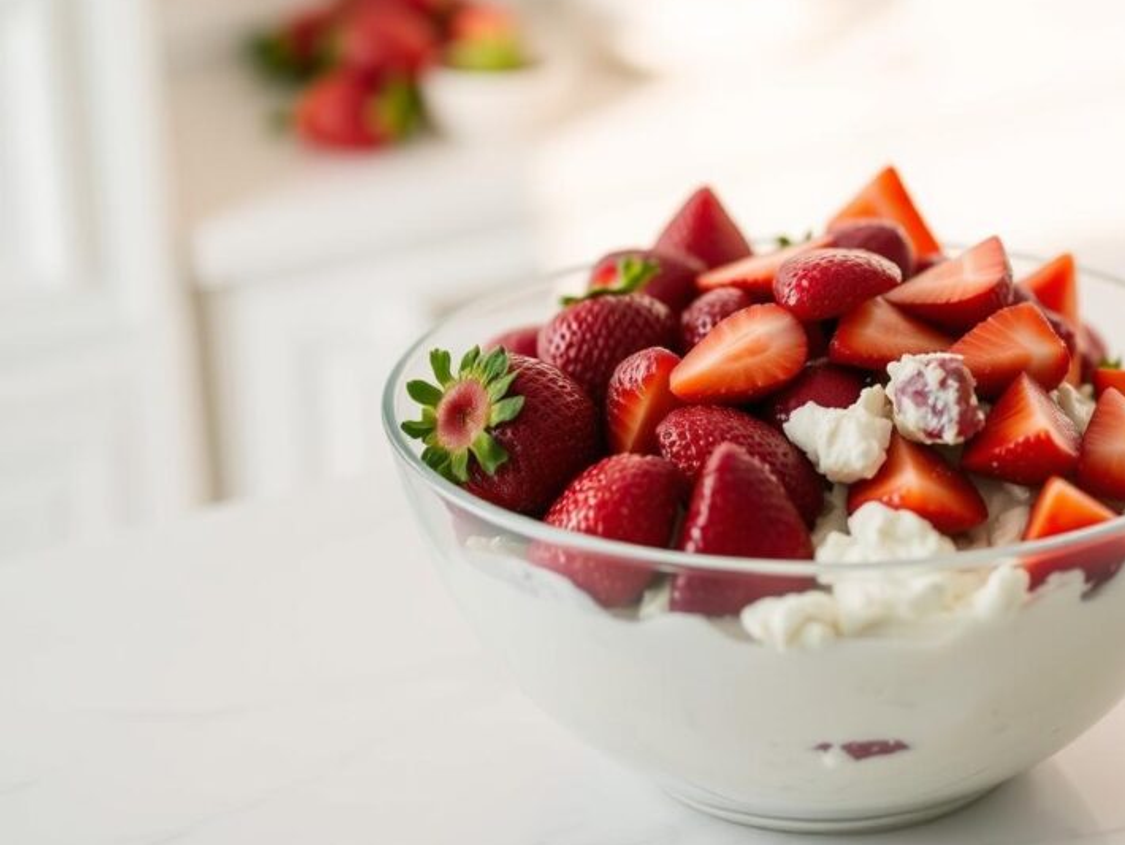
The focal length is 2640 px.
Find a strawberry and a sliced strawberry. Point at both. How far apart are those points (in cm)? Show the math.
Strawberry: at (504, 428), depth ~ 63.3 cm
Sliced strawberry: at (739, 531), depth ~ 59.9 cm
Offset in the image plane ~ 6.2 cm
Depth offset = 63.3 - 59.9 = 3.4 cm
Distance = sqrt(offset in the image plane**2 + depth offset**2) = sqrt(6.2**2 + 3.4**2) = 7.1 cm
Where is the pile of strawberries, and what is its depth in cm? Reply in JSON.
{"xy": [786, 344], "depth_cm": 65.8}
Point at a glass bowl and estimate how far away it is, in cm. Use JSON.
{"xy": [858, 687], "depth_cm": 59.3}
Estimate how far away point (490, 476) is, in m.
0.63
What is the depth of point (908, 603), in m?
0.58
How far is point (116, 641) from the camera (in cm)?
74.5
